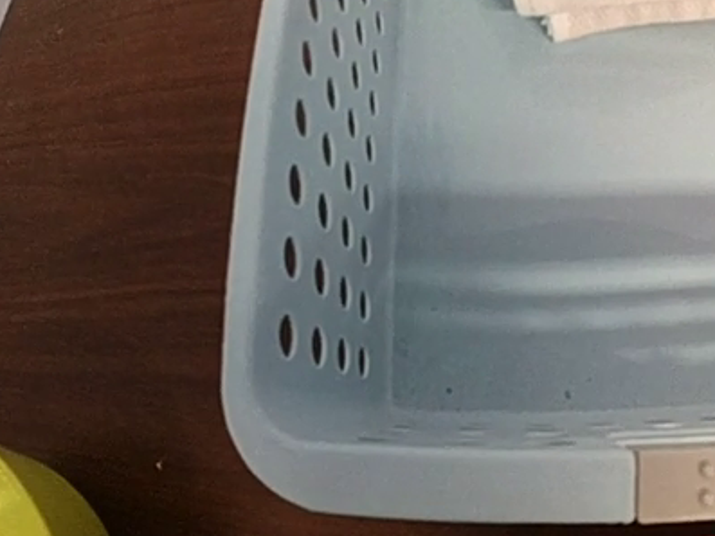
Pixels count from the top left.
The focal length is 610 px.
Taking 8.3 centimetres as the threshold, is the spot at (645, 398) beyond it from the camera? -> Yes.
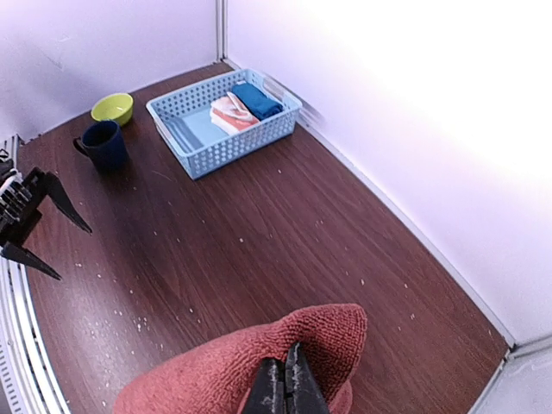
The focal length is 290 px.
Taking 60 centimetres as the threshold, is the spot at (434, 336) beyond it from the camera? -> No.
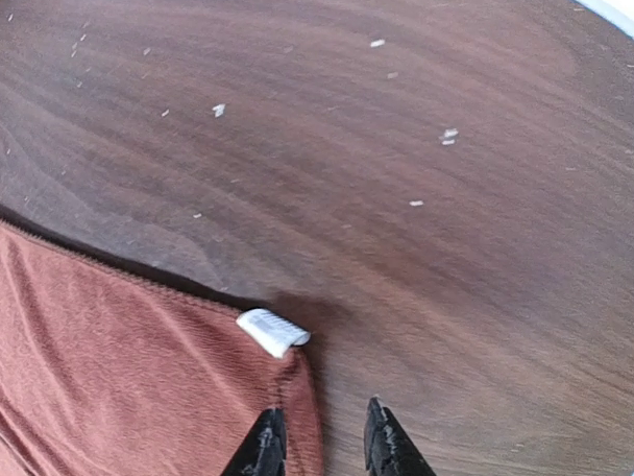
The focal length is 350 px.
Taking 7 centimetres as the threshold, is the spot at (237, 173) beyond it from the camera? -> Yes.
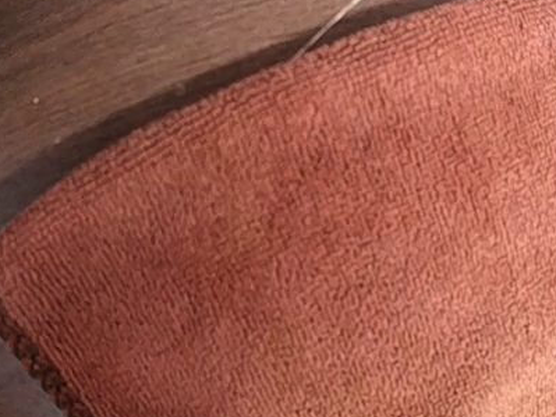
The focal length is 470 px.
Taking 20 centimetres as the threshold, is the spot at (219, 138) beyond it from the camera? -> No.
